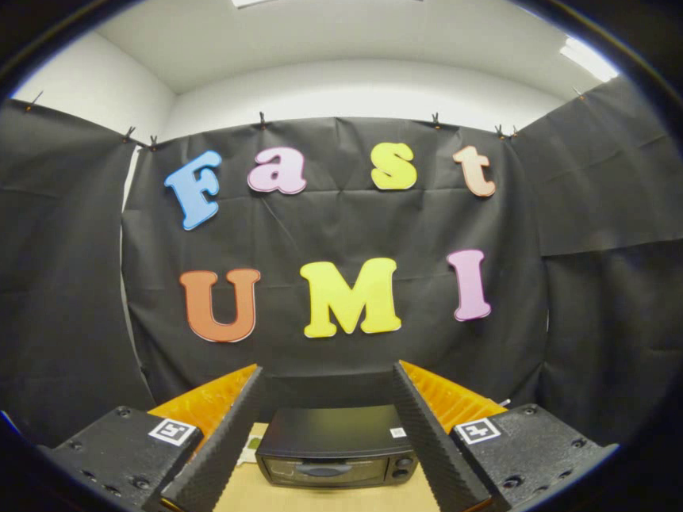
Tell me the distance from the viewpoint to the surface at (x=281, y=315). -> roughly 0.853 metres
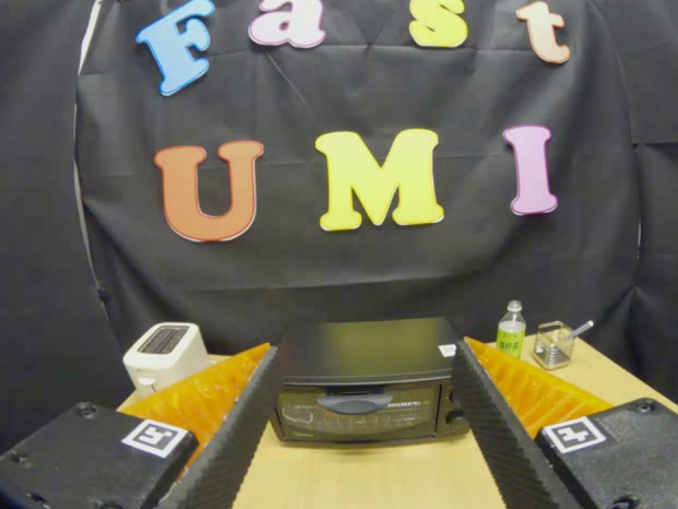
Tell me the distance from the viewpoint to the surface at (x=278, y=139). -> roughly 0.906 metres
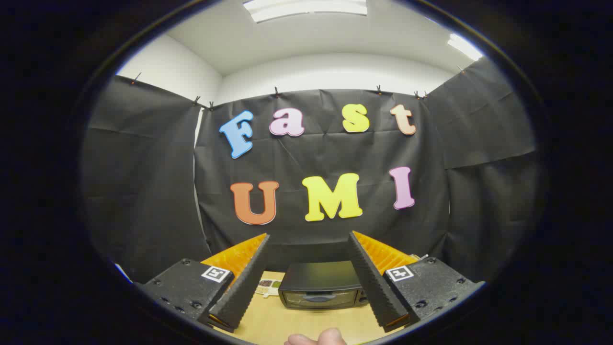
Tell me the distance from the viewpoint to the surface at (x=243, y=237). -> roughly 0.821 metres
